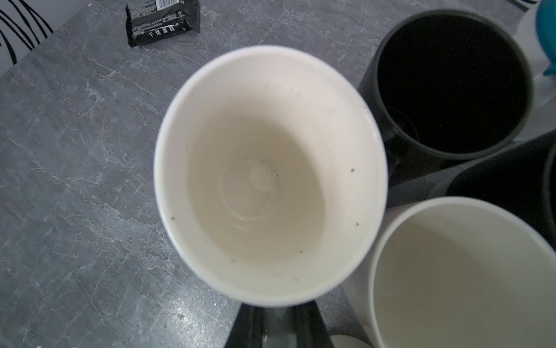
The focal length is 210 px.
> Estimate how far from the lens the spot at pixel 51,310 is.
19.4 centimetres
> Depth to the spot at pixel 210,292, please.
18.7 centimetres
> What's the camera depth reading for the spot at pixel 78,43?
25.4 centimetres
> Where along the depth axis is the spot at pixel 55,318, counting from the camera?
19.2 centimetres
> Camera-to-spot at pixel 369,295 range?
8.5 centimetres
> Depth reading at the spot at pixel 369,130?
7.5 centimetres
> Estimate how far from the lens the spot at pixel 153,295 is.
19.0 centimetres
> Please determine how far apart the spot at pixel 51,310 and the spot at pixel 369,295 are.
28.1 centimetres
